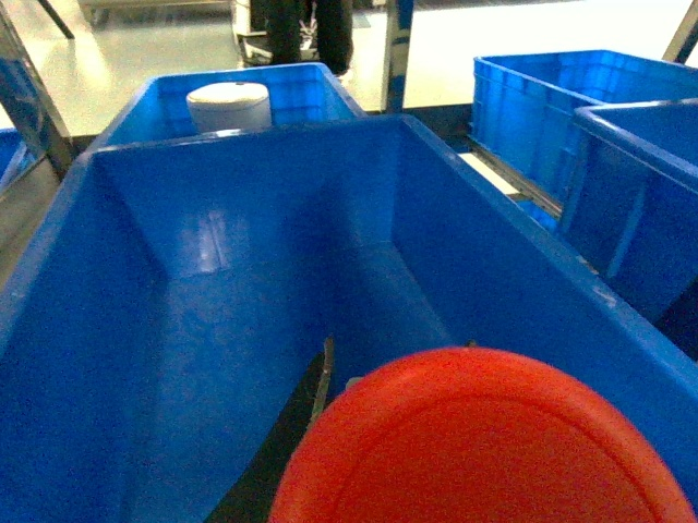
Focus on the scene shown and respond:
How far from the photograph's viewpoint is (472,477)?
7.2 centimetres

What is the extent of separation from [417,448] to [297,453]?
0.72 inches

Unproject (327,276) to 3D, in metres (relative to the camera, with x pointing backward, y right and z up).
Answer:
(-0.540, -0.038, -0.004)

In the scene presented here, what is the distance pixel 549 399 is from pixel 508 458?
0.012 m

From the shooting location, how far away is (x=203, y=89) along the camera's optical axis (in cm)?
78.2

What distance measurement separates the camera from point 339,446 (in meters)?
0.068

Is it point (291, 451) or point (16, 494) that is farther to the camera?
point (16, 494)

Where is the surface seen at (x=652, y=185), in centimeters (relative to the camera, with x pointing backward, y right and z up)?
(-45.3, 30.5, 9.1)

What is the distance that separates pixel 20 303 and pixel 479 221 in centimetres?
32.7

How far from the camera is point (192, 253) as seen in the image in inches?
21.07

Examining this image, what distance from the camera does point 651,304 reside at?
1.596 feet

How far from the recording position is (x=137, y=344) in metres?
0.435

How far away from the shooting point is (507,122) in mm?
824

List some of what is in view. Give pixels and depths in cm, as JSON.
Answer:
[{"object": "deep blue crate", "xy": [197, 306], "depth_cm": 50.1}]

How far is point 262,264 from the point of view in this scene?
559 millimetres

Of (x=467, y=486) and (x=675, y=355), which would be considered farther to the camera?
(x=675, y=355)

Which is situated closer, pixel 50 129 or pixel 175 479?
pixel 175 479
